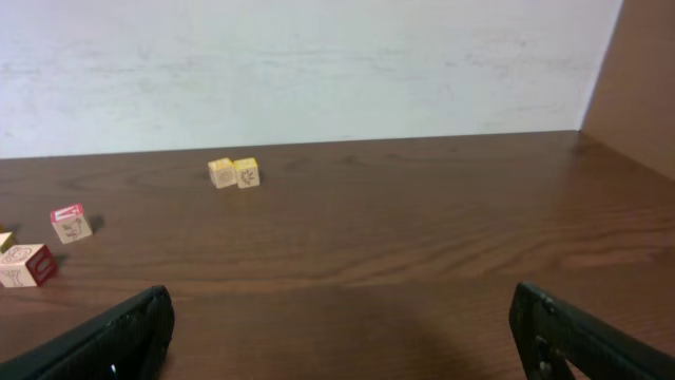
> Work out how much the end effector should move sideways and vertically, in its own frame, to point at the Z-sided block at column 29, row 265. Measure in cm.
left 28.8cm, down 12.7cm
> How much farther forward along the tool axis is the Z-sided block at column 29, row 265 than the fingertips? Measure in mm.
186mm
